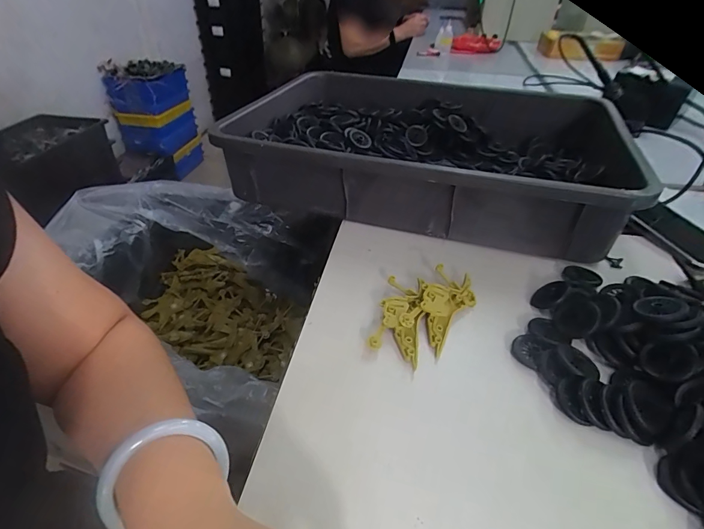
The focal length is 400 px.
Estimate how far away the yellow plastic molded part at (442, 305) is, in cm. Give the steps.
Opposite edges: (417, 279), (441, 354)
Physical span ≈ 7.6 cm
Span in pixels = √((441 - 417)² + (354 - 279)²) = 79 px
Depth = focal length × physical span / span in pixels = 400 × 7.6 / 79 = 38.5 cm
